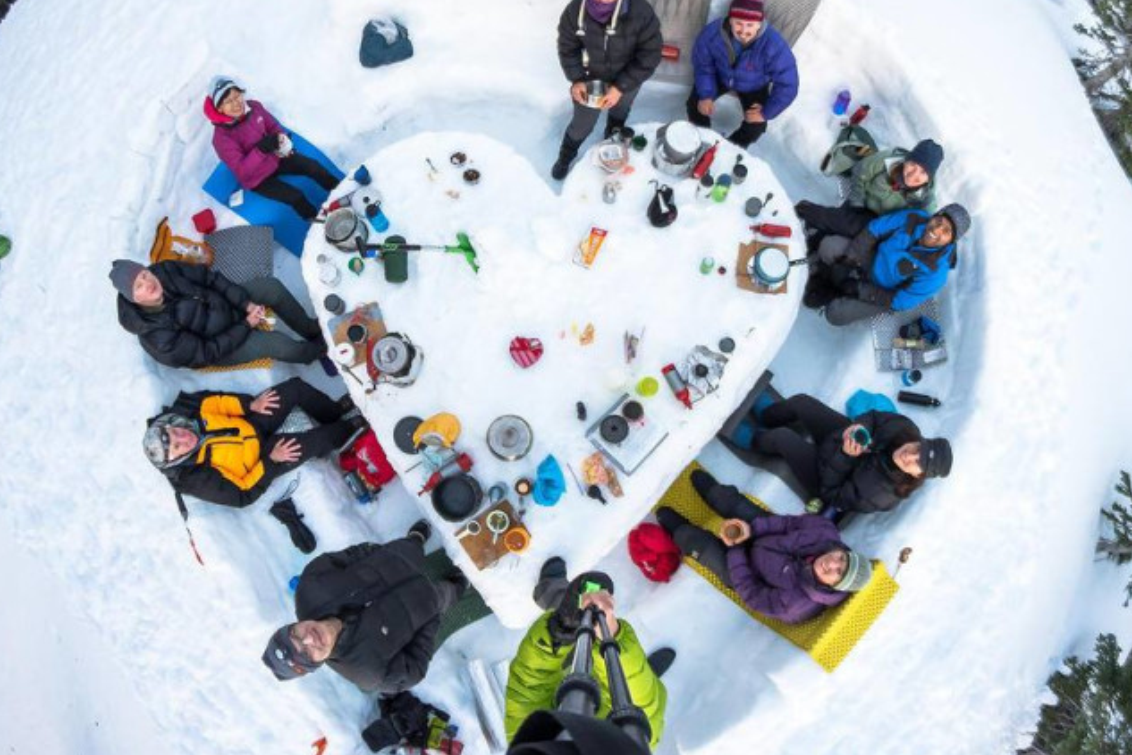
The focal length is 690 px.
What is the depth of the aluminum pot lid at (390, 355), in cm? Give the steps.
Edge pixels: (370, 355), (415, 355)
Actual size: about 32.5 cm
Size in the image = 415 - 370 = 45 px
Distance from the camera = focal length * actual size / size in the image = 690 * 32.5 / 45 = 498.3 cm
